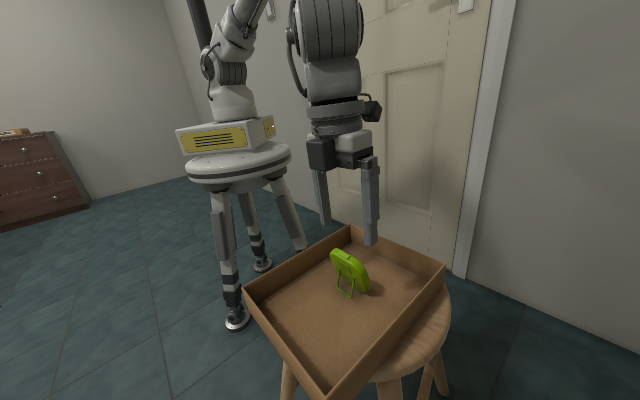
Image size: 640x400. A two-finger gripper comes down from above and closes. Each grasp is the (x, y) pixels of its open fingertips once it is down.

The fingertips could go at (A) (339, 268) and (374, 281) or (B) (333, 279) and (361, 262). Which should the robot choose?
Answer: B

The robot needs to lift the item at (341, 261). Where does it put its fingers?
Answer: [[324, 271], [374, 268]]

